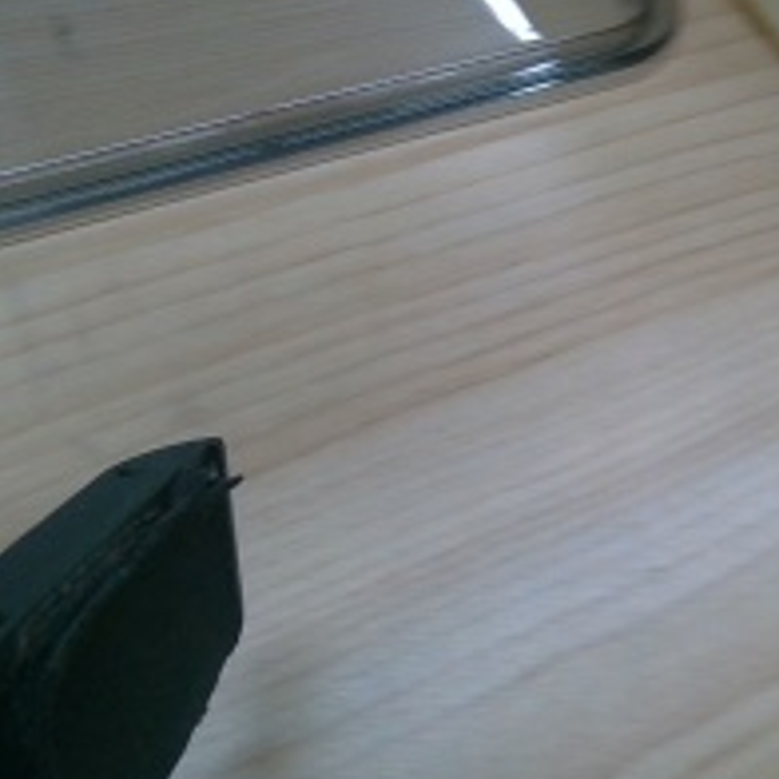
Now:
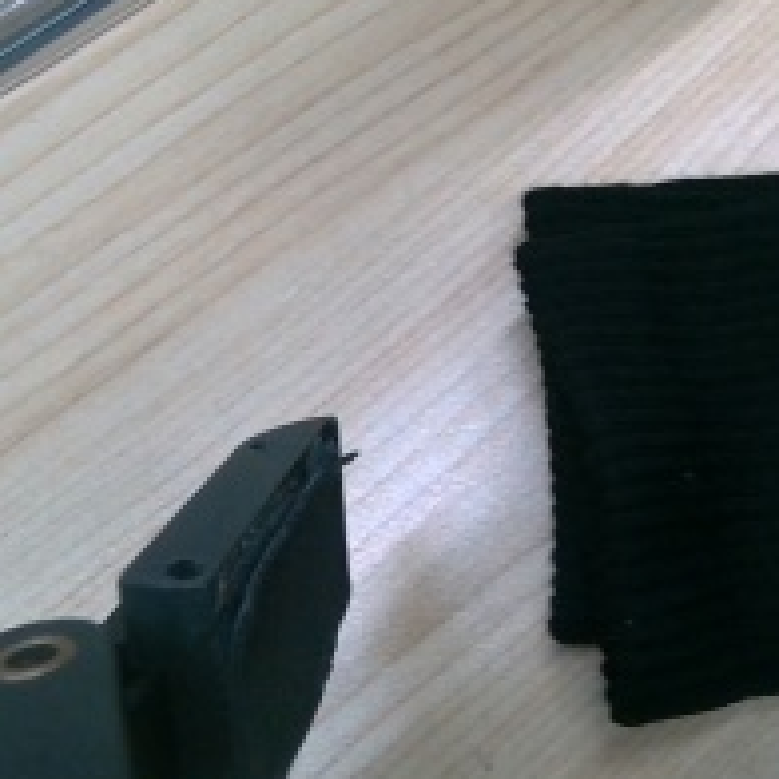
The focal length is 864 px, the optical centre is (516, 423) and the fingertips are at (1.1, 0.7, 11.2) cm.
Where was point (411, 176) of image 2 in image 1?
[777, 284]
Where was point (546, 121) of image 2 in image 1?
out of view
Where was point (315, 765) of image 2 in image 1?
out of view
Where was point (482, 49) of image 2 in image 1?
out of view
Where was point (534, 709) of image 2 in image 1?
out of view
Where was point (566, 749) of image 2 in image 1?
out of view
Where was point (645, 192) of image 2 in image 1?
out of view
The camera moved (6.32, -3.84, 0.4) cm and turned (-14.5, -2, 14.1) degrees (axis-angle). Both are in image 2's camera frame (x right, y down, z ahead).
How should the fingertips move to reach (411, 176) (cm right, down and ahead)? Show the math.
Match in image 1: (777, 284)
Lens distortion: small
Without the rotation = (777, 284) rotated by (14.5, 2, -14.1) degrees = (760, -28)
Disparity in x = 760 - 411 = 349 px
Pixels from centre = 760 - 516 = 244 px
Depth = (focal length * move right - pixels from centre * move ahead) / disparity = (864 * 6.32 - 244 * 0.4) / 349 = (5460.48 - 97.6) / 349 = 5362.88 / 349 = 15.4 cm
Right of the camera = (x - centre x) * depth / focal length = (411 - 516) * 15.4 / 864 = -1.9 cm
Down from the camera = (y - centre y) * depth / focal length = (176 - 423) * 15.4 / 864 = -4.4 cm
Offset = (right, down, depth) - fingertips = (-1.9, -4.4, 15.4) - (1.1, 0.7, 11.2) = (-3.0, -5.1, 4.2) cm
Between the fingers? no
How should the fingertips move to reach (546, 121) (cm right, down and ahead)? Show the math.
Match in image 1: out of view, so can't triangulate
Depth by eye: about 15.5 cm
Right of the camera = (x - centre x) * depth / focal length = (546 - 516) * 15.5 / 864 = 0.5 cm
Down from the camera = (y - centre y) * depth / focal length = (121 - 423) * 15.5 / 864 = -5.4 cm
Offset = (right, down, depth) - fingertips = (0.5, -5.4, 15.5) - (1.1, 0.7, 11.2) = (-0.6, -6.1, 4.3) cm
Between the fingers? no
